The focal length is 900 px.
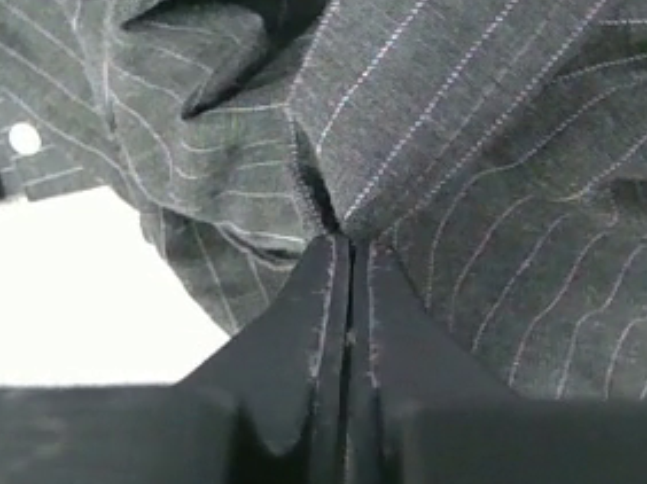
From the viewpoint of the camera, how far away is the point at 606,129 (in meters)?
0.174

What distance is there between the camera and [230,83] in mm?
212

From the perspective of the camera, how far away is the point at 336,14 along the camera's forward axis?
0.454 ft

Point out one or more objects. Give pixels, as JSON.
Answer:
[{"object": "cloth", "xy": [551, 81]}]

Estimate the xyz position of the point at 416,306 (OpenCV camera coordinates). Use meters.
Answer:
(0.011, 0.008, 0.111)

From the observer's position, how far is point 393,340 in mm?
99

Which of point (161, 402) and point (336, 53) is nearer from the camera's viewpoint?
point (161, 402)

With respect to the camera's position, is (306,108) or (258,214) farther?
(258,214)

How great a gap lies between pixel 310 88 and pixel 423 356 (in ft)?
0.191

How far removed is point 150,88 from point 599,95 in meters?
0.104

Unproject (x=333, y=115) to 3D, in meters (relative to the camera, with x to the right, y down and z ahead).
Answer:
(0.002, -0.020, 0.137)

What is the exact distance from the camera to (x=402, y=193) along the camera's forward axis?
138 millimetres

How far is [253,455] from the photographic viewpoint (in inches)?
1.75

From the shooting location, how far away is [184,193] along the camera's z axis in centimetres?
22.3

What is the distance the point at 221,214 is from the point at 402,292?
11.7cm

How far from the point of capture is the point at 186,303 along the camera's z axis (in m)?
0.351

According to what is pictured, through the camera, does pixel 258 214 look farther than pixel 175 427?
Yes

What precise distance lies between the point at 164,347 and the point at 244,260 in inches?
4.17
